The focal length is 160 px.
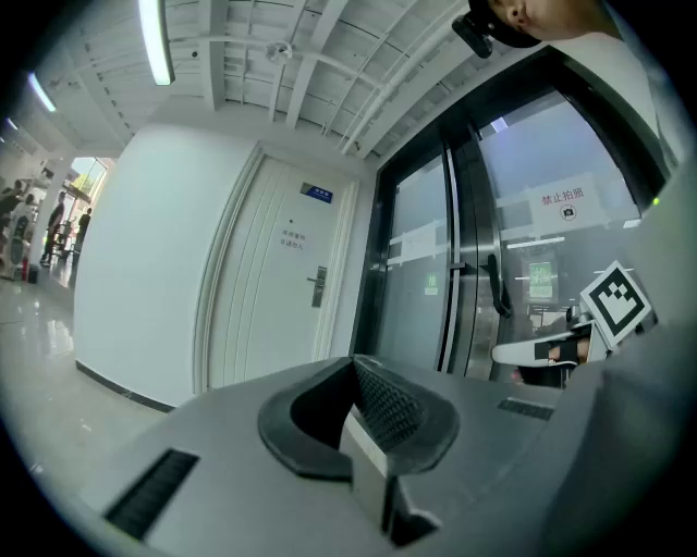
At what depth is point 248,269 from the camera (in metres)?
1.081

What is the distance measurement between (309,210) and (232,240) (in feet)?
2.163

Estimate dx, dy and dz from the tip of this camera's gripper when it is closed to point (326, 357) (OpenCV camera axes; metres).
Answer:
(-0.200, 0.589, 1.129)

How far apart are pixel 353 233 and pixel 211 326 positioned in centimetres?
135.2

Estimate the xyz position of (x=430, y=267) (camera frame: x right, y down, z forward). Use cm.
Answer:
(49.4, -6.6, 94.9)

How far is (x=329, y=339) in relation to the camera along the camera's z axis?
126.1cm

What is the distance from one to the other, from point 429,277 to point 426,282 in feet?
0.116

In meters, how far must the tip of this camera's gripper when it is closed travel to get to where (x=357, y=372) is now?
0.016

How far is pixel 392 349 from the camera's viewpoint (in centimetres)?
108.3

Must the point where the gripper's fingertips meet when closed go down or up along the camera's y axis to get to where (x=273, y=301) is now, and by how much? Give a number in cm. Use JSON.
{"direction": "down", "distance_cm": 12.6}

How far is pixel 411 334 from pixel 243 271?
1224 mm

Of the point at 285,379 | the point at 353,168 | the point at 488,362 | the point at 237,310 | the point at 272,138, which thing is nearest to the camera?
the point at 285,379

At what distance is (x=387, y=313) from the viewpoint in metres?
1.232

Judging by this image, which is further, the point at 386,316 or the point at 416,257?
the point at 386,316

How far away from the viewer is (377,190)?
1550 mm

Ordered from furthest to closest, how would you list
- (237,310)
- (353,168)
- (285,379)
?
(353,168)
(237,310)
(285,379)

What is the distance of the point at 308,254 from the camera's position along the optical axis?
1288 millimetres

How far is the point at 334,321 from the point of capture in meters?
1.296

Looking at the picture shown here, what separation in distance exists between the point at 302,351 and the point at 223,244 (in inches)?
39.25

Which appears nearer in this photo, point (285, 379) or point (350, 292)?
point (285, 379)

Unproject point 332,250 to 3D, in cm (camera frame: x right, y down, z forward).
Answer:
(-14.7, -23.0, 137.4)

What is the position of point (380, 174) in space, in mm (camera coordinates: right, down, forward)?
(326, -1107, 1576)

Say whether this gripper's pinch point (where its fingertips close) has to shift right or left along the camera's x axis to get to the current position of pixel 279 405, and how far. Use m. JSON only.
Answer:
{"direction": "left", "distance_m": 0.034}

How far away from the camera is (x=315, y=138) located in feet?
4.408

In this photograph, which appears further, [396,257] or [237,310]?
[396,257]

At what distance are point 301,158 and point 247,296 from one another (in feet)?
4.182

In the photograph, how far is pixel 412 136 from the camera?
3.961 ft
